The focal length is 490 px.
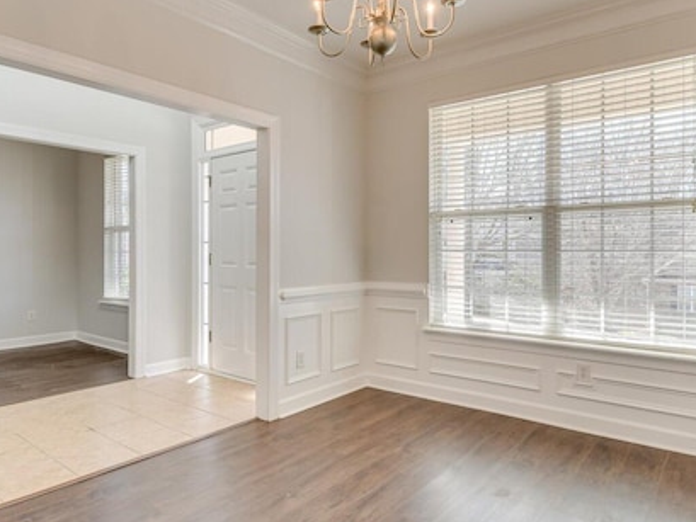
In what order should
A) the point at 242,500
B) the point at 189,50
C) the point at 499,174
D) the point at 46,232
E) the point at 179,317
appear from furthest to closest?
the point at 46,232
the point at 179,317
the point at 499,174
the point at 189,50
the point at 242,500

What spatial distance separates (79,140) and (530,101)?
3992 mm

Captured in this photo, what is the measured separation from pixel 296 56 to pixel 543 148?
2.02 metres

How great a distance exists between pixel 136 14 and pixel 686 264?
3644 mm

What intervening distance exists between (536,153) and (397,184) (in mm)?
1230

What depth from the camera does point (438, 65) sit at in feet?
13.2

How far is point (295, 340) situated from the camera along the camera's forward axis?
3927 millimetres

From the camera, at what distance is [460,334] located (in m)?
3.99

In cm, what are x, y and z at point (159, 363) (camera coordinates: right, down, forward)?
(-194, 104, 520)

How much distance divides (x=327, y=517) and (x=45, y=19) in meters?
2.81

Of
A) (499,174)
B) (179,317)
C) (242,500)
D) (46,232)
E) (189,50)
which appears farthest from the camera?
(46,232)

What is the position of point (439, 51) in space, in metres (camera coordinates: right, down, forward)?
(0.75, -1.72, 3.94)

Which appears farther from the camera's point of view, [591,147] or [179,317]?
[179,317]

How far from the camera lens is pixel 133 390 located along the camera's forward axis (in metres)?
4.61

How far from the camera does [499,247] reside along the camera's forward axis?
3.81 m

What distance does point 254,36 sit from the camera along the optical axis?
350cm

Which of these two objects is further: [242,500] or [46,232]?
[46,232]

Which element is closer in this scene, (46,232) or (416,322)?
(416,322)

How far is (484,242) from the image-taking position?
3.89 meters

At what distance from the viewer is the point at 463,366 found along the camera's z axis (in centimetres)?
400

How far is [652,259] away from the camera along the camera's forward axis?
3139 mm

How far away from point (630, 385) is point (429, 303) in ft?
5.14

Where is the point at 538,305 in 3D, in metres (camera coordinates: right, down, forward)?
(1.41, 0.32, 3.64)
